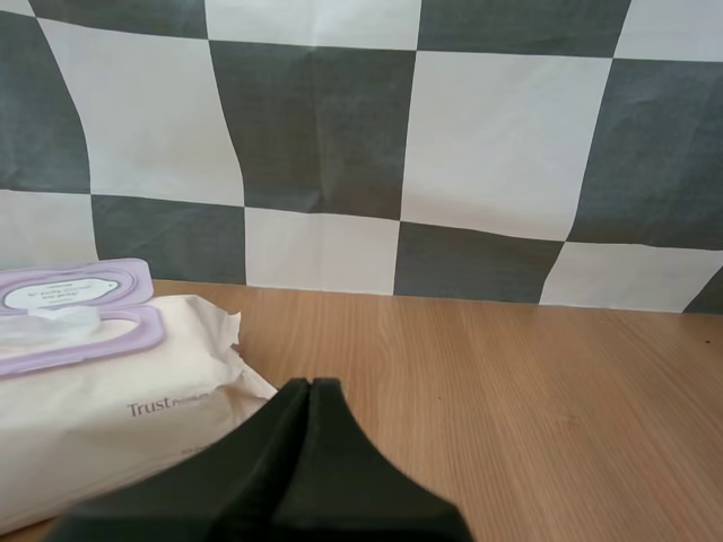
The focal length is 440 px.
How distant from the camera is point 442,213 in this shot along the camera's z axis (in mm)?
412

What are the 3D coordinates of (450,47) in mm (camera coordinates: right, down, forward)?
(65, -172, 328)

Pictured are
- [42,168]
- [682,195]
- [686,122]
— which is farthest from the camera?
[42,168]

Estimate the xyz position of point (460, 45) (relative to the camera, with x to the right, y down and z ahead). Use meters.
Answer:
(0.072, -0.174, 0.328)

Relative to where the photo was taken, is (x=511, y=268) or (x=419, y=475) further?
(x=511, y=268)

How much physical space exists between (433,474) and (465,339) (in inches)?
6.12

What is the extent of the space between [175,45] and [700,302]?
550mm

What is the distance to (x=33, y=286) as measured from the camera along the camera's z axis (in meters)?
0.30

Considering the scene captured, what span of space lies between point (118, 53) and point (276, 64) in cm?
13.5

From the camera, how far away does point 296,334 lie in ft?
1.29

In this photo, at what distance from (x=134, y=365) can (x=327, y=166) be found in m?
0.23

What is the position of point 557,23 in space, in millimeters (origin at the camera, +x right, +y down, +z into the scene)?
(145, -189, 325)

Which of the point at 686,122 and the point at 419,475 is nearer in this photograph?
the point at 419,475

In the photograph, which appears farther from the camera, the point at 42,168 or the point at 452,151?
the point at 42,168

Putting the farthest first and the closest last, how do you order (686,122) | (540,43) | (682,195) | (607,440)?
(682,195)
(686,122)
(540,43)
(607,440)

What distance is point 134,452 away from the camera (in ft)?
0.73

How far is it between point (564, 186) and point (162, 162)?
373 millimetres

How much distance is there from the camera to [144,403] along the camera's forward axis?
217mm

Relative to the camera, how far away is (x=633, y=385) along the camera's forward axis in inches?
14.15

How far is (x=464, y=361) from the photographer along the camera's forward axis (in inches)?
14.76

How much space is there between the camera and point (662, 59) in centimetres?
33.9

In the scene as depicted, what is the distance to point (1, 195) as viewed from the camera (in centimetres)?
42.9

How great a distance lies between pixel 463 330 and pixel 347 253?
0.453 ft
